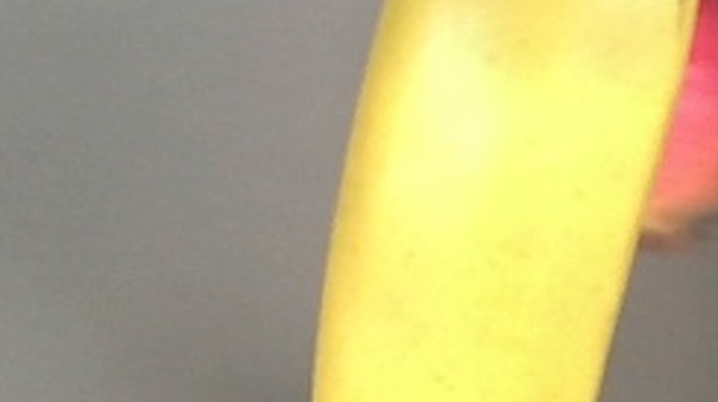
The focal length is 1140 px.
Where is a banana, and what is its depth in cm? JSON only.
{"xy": [531, 36], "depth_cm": 12.1}
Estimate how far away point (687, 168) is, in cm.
29.0
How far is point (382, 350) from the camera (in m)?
0.133
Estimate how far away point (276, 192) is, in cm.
37.4
